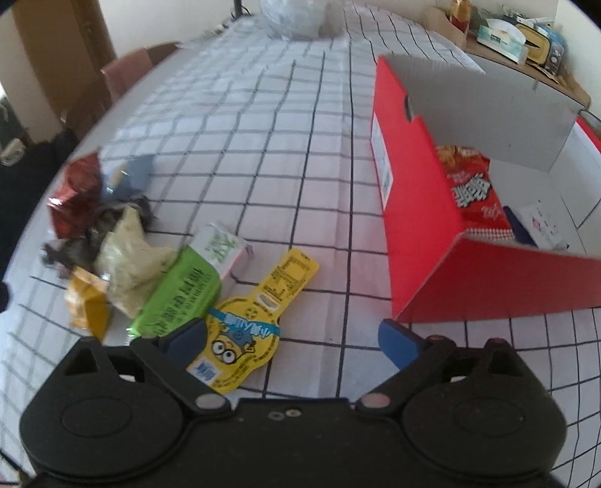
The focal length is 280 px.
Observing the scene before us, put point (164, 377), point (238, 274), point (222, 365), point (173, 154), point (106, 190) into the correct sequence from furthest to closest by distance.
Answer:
point (173, 154)
point (106, 190)
point (238, 274)
point (222, 365)
point (164, 377)

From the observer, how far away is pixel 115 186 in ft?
0.869

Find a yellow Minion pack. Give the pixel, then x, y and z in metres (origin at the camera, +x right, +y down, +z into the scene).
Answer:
(244, 330), at (-0.034, 0.050, 0.181)

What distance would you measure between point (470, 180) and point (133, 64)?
2.926ft

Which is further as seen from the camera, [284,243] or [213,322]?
[284,243]

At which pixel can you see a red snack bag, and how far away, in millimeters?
(473, 187), 210 millimeters

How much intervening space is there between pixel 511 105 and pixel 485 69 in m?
0.568

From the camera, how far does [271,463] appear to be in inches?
1.57

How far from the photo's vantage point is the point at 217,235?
214mm

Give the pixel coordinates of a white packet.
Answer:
(544, 225)

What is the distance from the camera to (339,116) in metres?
0.316

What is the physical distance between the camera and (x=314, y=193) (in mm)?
254

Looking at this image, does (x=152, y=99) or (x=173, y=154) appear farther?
(x=152, y=99)

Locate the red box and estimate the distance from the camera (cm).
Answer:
(469, 277), 11.8 cm

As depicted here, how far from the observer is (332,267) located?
21.3cm

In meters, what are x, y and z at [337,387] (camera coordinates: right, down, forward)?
(0.027, 0.086, 0.167)

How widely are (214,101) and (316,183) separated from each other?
240 mm

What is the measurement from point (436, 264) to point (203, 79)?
1.671ft

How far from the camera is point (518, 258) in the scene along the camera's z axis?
9.6 cm

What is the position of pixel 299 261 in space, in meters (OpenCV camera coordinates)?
(0.003, 0.004, 0.205)

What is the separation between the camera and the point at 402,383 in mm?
62
